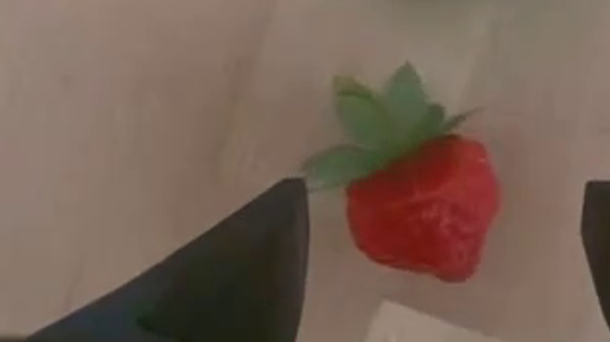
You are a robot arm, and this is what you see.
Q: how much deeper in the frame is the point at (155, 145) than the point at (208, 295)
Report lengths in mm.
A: 81
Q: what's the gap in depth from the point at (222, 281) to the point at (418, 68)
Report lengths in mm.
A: 72
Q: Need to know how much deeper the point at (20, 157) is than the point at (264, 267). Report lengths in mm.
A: 66
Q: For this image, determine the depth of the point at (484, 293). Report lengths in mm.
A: 153
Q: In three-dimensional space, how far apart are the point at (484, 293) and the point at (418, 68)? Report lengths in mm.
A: 56
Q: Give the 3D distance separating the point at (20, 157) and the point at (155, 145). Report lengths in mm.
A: 30
